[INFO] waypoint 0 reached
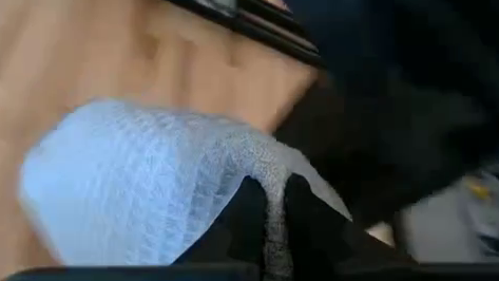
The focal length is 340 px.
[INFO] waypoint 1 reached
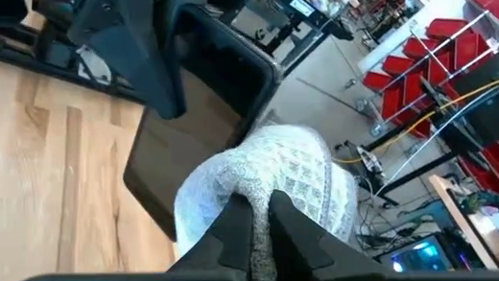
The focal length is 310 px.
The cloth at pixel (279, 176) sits 4.4 inches from the camera.
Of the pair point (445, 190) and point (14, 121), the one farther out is point (445, 190).
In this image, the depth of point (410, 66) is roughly 144.9 inches.
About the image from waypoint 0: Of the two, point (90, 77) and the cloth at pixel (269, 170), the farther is point (90, 77).
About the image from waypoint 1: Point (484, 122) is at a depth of 91.5 inches.
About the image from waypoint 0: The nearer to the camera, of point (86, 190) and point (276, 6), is point (86, 190).
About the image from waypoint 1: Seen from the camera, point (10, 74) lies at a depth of 17.0 inches.
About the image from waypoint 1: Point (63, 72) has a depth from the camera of 18.5 inches.
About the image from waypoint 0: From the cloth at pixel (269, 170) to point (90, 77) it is 12.3 inches.
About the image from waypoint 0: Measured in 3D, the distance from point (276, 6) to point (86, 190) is 18.4 inches.
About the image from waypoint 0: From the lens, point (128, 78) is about 14.9 inches away.
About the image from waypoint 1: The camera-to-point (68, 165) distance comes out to 16.3 inches.
